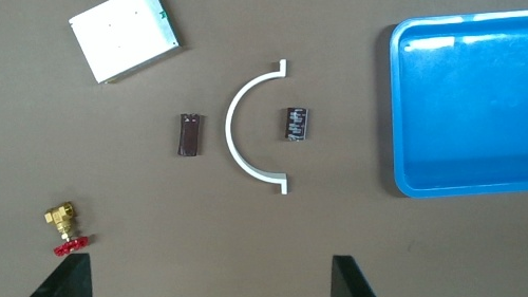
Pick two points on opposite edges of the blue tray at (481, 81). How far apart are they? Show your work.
Actual size ≈ 26.0 cm
Edge pixels: (478, 13), (488, 192)
Apparent size = √((488 − 478)² + (192 − 13)²) = 179 px
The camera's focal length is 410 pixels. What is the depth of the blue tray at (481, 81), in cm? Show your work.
Distance = focal length × actual size ÷ apparent size = 410 × 26.0 ÷ 179 = 59.6 cm
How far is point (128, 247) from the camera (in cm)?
64.9
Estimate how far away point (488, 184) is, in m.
0.60
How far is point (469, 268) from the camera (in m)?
0.65
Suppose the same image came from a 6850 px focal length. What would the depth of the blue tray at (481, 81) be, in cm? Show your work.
Distance = focal length × actual size ÷ apparent size = 6850 × 26.0 ÷ 179 = 995.0 cm
